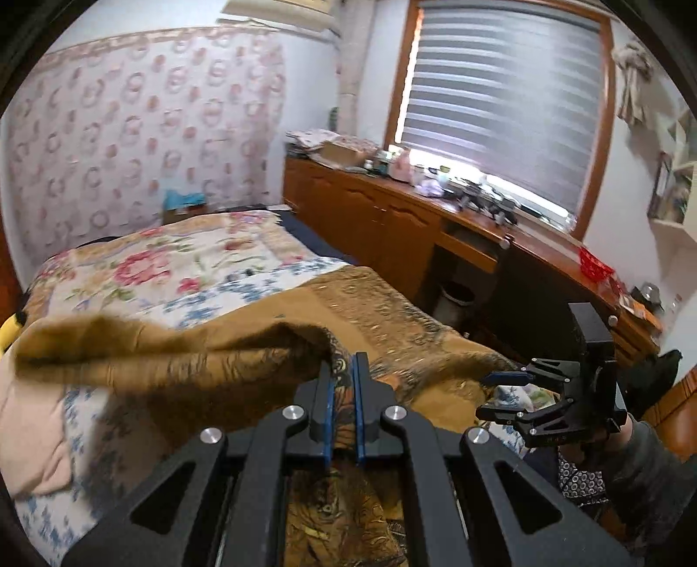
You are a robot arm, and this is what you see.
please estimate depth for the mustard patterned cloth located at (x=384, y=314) 39.6 centimetres
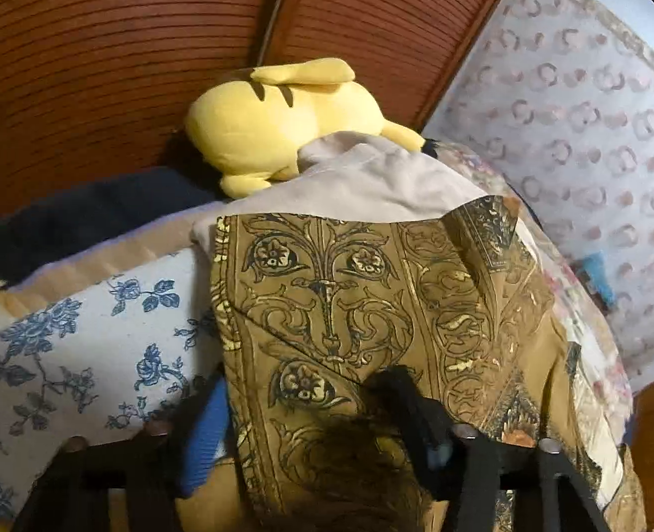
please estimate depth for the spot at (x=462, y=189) 22.1 centimetres
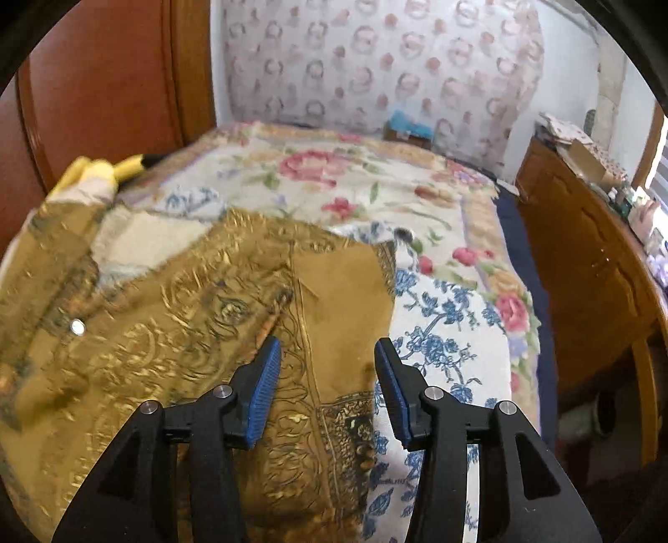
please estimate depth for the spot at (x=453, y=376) 15.2 centimetres
